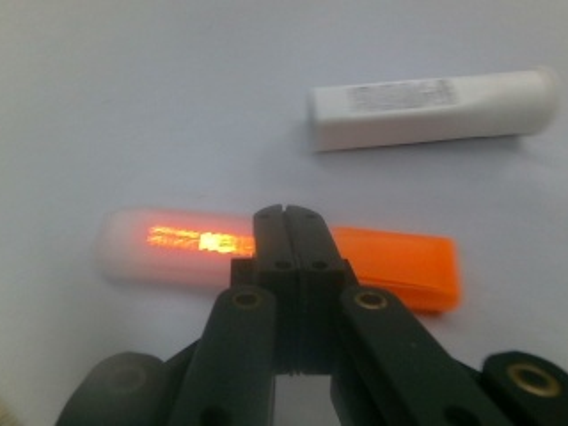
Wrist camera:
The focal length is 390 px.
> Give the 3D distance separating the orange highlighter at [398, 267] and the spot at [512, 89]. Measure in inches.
Around 3.3in.
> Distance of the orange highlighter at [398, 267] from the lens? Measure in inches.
5.0in from the camera.
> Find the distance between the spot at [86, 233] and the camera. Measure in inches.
It's roughly 5.6in from the lens.
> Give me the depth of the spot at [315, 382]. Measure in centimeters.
Depth: 11.9cm.
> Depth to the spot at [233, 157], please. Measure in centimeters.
Roughly 16.0cm from the viewpoint.
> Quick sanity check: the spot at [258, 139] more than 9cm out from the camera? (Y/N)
Y
